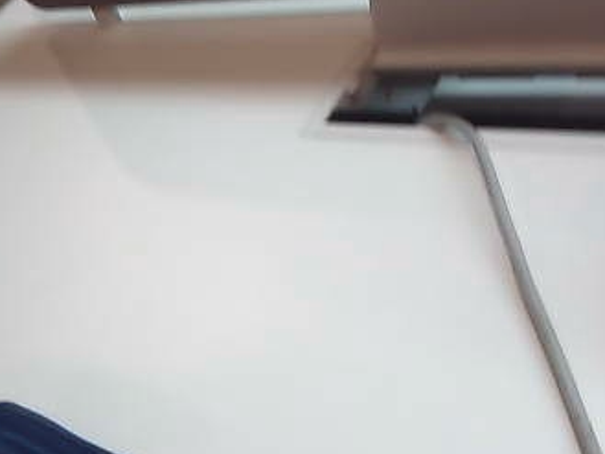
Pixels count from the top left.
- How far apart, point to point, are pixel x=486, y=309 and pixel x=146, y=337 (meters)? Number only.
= 0.195
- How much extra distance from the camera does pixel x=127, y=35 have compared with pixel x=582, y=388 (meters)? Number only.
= 0.428
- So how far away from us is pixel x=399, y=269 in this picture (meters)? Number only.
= 0.469
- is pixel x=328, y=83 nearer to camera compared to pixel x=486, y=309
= No
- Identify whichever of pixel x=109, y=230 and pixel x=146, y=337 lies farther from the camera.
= pixel x=109, y=230
